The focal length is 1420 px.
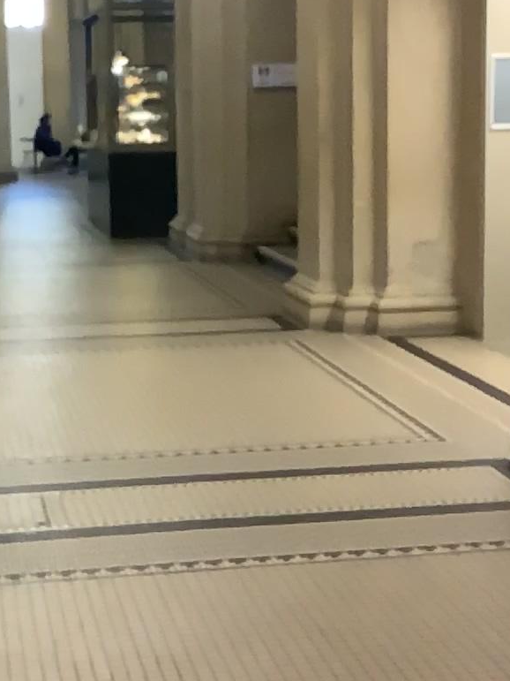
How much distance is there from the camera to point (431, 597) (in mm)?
4357

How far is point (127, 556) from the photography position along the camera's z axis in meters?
4.69

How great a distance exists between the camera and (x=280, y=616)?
13.8ft

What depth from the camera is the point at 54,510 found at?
16.4 feet
